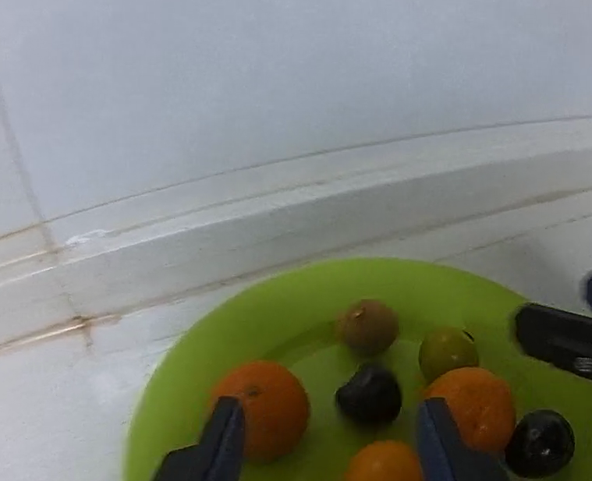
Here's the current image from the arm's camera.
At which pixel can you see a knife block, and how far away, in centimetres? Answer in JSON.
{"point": null, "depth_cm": null}
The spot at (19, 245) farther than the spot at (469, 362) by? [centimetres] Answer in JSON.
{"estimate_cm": 3.7}
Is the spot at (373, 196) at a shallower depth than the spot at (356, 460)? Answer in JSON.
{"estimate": false}
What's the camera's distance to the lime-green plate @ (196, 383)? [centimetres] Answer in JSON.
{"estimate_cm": 20.3}
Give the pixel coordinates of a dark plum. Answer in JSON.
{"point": [368, 394]}
